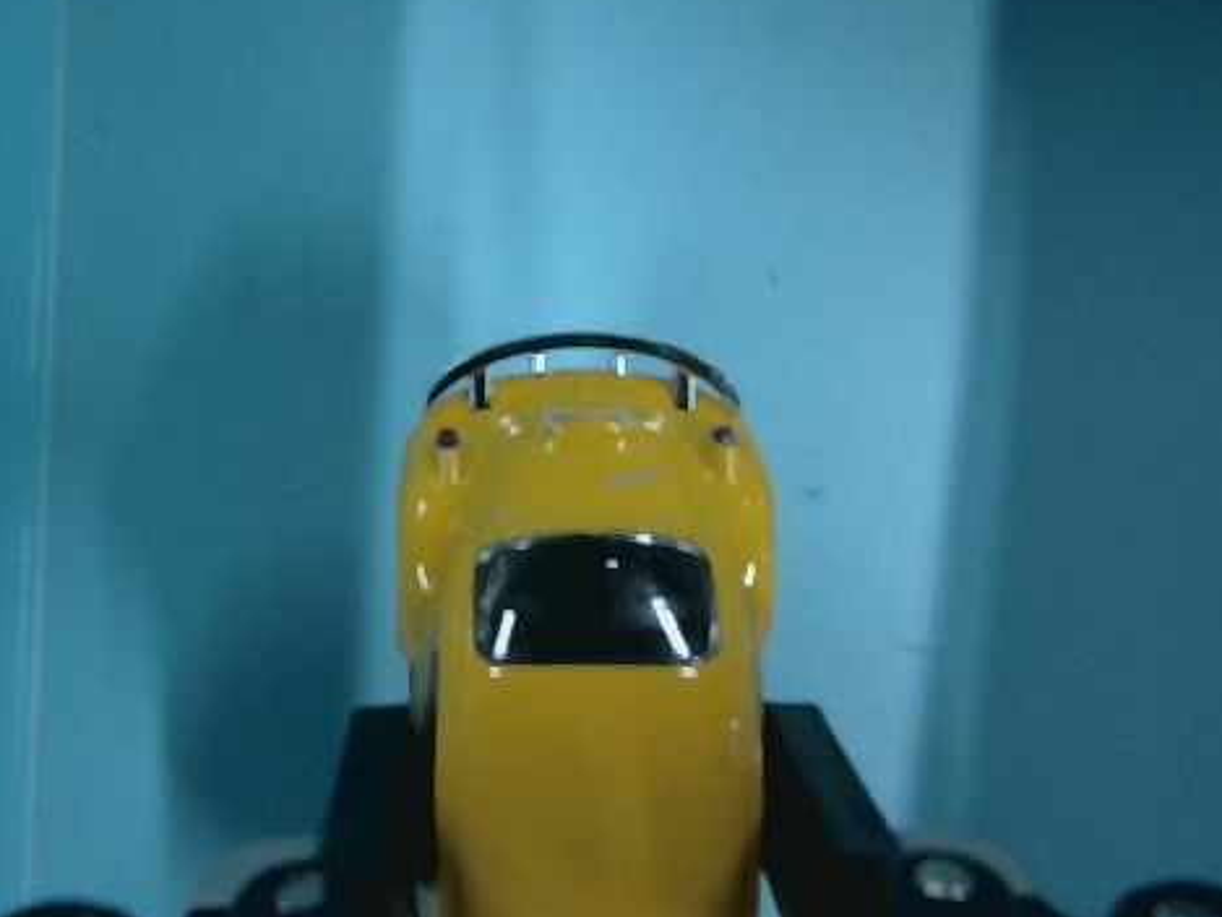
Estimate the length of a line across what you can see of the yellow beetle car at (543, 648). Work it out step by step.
Real size ≈ 4.4 cm
Edge pixels: (402, 648), (762, 648)
Size in the image = 762 - 402 = 360 px
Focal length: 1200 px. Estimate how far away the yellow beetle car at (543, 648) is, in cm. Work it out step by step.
Distance = focal length * real size / size in the image = 1200 * 4.4 / 360 = 14.7 cm
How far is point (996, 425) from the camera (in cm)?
20.8
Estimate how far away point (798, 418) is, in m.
0.208
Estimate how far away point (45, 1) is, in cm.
19.8
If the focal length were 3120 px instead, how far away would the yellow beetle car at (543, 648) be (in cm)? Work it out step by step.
Distance = focal length * real size / size in the image = 3120 * 4.4 / 360 = 38.1 cm
